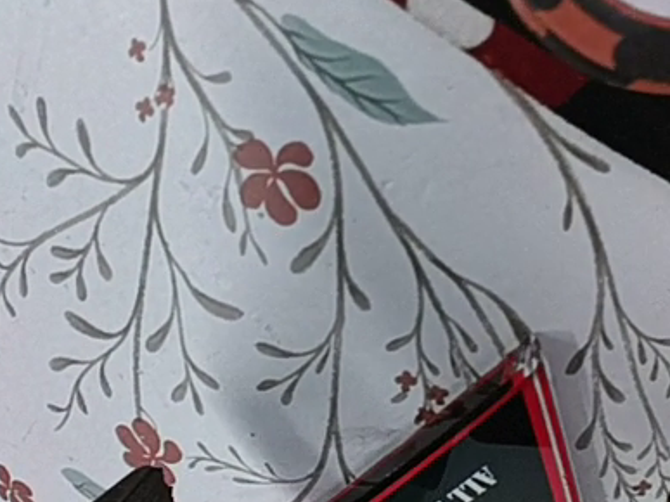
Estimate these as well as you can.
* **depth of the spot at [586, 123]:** 8.1 cm.
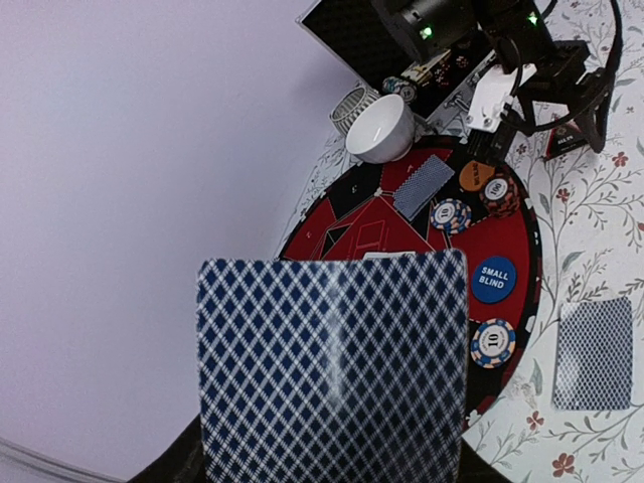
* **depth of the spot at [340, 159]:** 66.3 cm.
